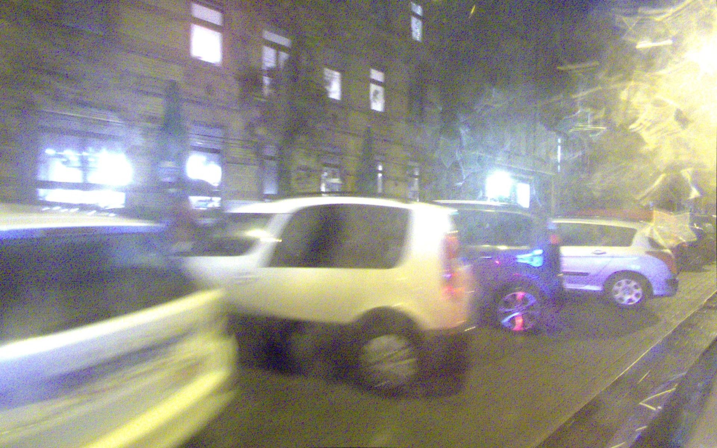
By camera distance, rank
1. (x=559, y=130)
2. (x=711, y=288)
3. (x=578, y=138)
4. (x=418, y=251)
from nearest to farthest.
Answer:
1. (x=418, y=251)
2. (x=711, y=288)
3. (x=559, y=130)
4. (x=578, y=138)

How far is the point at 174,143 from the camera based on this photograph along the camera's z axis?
855 centimetres

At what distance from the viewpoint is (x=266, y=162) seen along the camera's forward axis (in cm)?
1244

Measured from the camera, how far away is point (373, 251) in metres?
3.19

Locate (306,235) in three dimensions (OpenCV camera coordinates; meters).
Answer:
(-0.44, 0.14, 3.42)

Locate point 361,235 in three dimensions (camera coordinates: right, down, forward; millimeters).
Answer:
(70, 129, 3240)

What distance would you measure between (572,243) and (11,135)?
39.1ft

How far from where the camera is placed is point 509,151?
74.0 feet

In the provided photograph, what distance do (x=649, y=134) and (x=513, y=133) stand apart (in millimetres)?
31899

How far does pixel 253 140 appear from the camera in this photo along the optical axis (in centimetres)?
1098

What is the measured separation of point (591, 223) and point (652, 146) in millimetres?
49295

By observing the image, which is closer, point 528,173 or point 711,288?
point 711,288

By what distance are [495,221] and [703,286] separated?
24.4ft

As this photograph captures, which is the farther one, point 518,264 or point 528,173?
point 528,173

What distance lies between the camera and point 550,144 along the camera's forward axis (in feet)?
86.5

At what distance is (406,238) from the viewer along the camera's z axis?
311cm

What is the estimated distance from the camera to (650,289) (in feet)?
20.4

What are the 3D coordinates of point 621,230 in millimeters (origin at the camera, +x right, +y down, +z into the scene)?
(4662, 178, 6456)

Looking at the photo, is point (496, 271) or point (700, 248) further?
point (700, 248)

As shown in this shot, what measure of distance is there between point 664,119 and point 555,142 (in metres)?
26.9

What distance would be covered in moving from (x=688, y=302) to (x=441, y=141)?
827 cm

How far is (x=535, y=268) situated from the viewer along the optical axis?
4744 mm

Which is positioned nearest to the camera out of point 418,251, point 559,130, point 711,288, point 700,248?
point 418,251
